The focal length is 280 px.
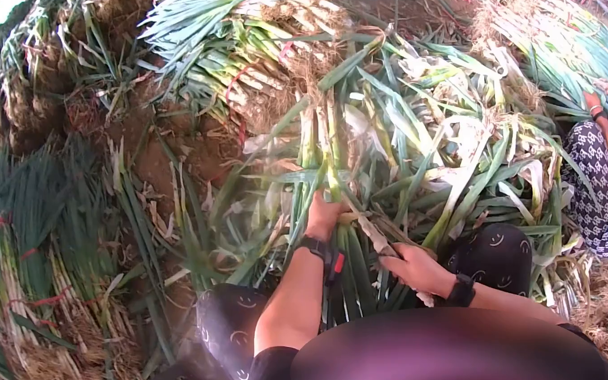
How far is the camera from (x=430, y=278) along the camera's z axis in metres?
0.372

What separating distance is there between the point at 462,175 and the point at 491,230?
0.157m

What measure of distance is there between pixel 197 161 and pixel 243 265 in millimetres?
419

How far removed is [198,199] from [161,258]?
0.817ft

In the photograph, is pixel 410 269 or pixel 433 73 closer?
pixel 410 269

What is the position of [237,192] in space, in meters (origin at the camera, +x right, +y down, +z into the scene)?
(-0.211, 0.009, 0.851)

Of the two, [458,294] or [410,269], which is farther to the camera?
[410,269]

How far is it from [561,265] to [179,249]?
1453mm

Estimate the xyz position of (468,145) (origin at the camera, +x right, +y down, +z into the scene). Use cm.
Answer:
(36.5, -10.2, 53.3)

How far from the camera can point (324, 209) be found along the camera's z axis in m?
0.531

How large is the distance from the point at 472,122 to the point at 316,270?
46.2 centimetres

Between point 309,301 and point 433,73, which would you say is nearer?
point 309,301

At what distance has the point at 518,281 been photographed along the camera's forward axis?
1.137 feet

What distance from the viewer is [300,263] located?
43.3 cm

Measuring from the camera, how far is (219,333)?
341 mm

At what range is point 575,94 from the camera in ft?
2.006

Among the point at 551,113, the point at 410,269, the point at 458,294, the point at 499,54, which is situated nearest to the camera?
the point at 458,294

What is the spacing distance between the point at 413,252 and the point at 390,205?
26.1cm

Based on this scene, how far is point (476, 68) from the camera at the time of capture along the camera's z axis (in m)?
0.613

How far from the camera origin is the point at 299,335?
0.331 meters

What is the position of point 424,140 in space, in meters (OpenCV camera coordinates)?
(0.279, -0.117, 0.592)

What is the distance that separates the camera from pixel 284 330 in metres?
0.335

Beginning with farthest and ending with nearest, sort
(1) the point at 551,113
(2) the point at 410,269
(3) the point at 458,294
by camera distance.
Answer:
(1) the point at 551,113 → (2) the point at 410,269 → (3) the point at 458,294
